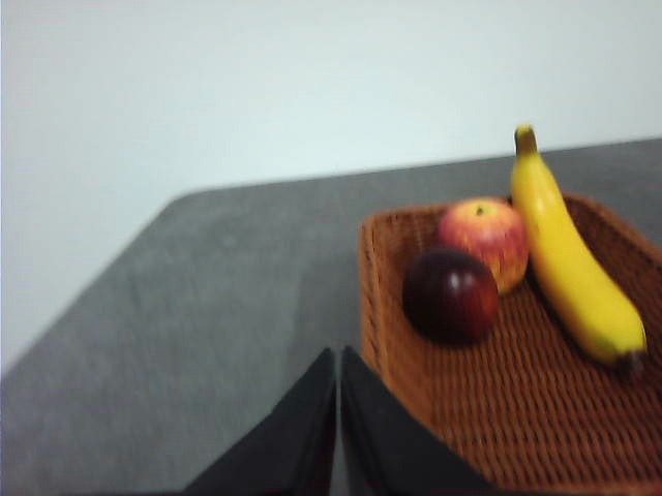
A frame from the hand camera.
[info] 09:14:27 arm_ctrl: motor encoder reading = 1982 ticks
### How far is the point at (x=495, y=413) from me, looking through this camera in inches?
10.6 inches.

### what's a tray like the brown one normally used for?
it's normally used for holding or carrying things like food.

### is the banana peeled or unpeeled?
unpeeled

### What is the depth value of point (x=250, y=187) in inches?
28.8 inches.

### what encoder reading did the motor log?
the motor encoder reading was 1982 ticks.

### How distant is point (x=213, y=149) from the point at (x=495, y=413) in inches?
22.4 inches.

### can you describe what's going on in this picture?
a brown tray sits on a dark grey surface, holding a yellow banana, a reddish apple-like fruit and a dark purple round one. the left side of the surface is empty and the wall behind is pale. part of a black gripper pokes in at the bottom.

